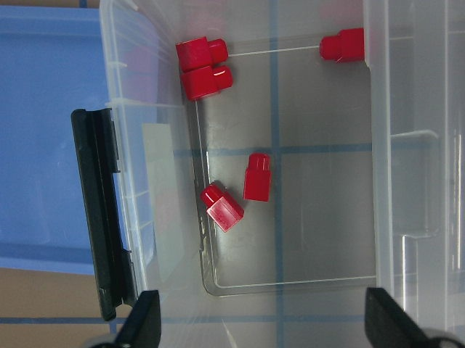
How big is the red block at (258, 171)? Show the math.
Actual size ~ 5.7 cm
Edge pixels: (255, 199), (260, 153)
Apparent size = sqrt((260 - 255)**2 + (199 - 153)**2) = 46 px
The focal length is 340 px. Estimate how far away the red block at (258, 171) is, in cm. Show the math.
Depth = focal length * actual size / apparent size = 340 * 5.7 / 46 = 42.1 cm
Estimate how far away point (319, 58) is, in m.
0.414
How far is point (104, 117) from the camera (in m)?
0.274
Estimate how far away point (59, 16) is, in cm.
40.4
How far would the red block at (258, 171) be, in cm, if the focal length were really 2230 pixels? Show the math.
Depth = focal length * actual size / apparent size = 2230 * 5.7 / 46 = 276.3 cm
